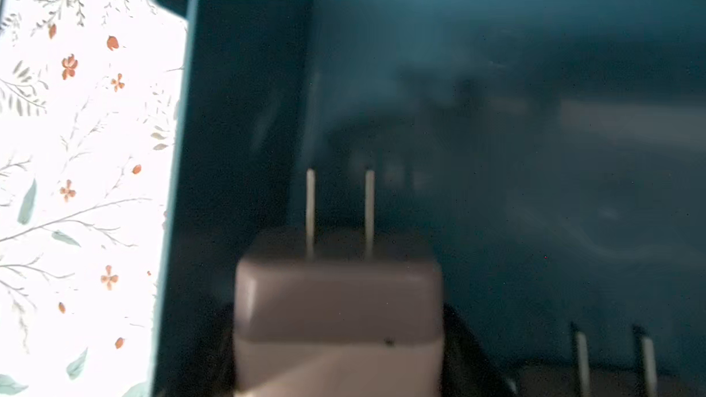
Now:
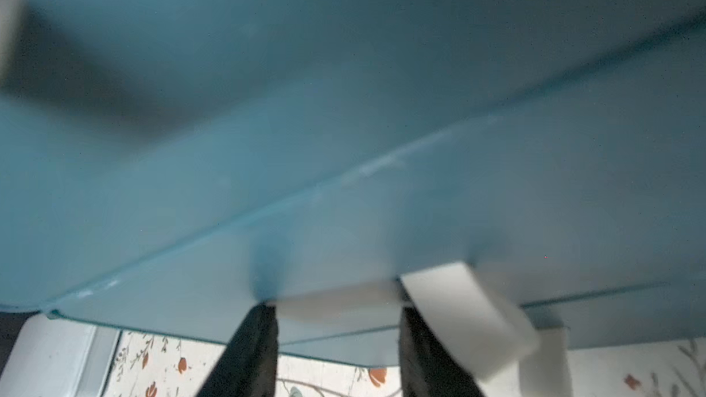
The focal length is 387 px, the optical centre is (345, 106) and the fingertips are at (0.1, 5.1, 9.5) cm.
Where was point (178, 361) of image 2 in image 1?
[105, 38]
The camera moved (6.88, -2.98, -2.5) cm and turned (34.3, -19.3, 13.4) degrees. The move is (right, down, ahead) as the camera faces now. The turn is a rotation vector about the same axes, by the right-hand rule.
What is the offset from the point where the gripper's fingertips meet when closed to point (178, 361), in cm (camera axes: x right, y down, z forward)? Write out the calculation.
Same point in image 1: (105, 38)
Lens distortion: small
Without the rotation = (105, 38) rotated by (-34.3, 19.3, -13.4) degrees = (264, 318)
Parallax in x = 264 − 178 = 86 px
Pixels from centre = 264 − 345 = -81 px
Depth = (focal length × move right − pixels from centre × move ahead) / parallax = (387 × 6.88 − (-81) × (-2.5)) / 86 = (2662.56 − 202.5) / 86 = 2460.06 / 86 = 28.6 cm
Right of the camera ≈ -12.4 cm
Down from the camera ≈ 17.7 cm
From the fingertips = (right, down, depth) − fingertips = (-12.4, 17.7, 28.6) − (0.1, 5.1, 9.5) = (-12.5, 12.6, 19.1) cm
Is that point where the fingertips would close? no
